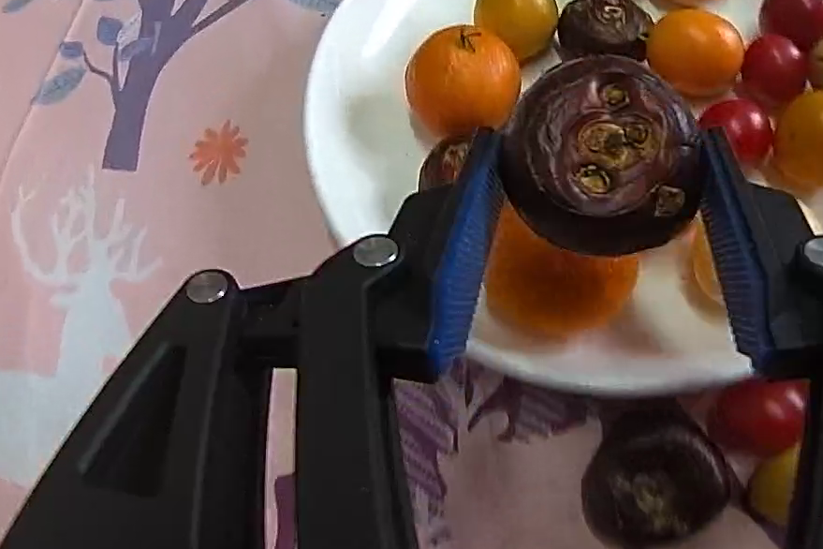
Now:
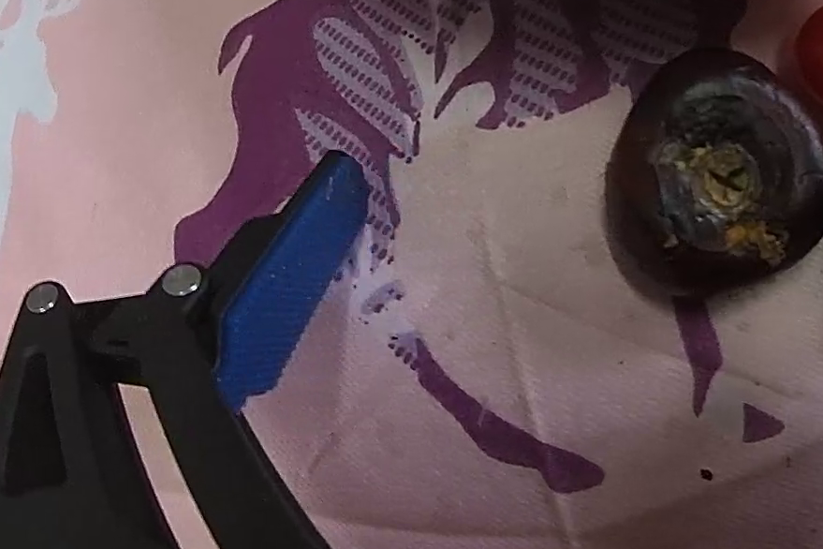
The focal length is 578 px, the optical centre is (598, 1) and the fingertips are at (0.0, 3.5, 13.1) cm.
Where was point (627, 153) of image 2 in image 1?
[595, 475]
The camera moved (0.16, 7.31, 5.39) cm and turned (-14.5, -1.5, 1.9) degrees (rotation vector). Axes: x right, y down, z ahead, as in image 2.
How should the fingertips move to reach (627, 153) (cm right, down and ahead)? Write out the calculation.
Same point in image 1: (595, 475)
Lens distortion: too large to triangulate
Depth ≈ 10.0 cm
Right of the camera = (x - centre x) × depth / focal length = (627 - 598) × 10.0 / 578 = 0.5 cm
Down from the camera = (y - centre y) × depth / focal length = (153 - 1) × 10.0 / 578 = 2.6 cm
From the fingertips = (right, down, depth) - fingertips = (0.5, 2.6, 10.0) - (0.0, 3.5, 13.1) = (0.5, -0.9, -3.1) cm
Is that point where the fingertips would close? maybe
